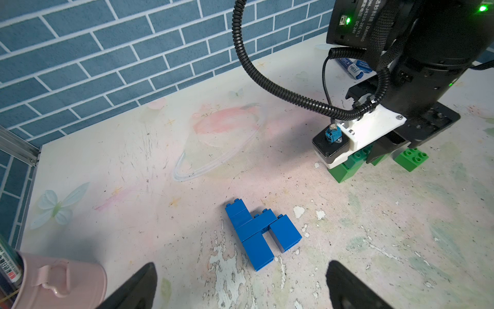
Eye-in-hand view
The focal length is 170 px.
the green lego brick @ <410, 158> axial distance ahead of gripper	21.4 cm.
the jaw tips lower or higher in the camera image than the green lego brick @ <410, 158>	Lower.
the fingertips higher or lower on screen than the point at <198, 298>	Higher.
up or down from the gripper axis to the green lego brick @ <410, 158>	Down.
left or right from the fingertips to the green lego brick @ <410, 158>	Right.
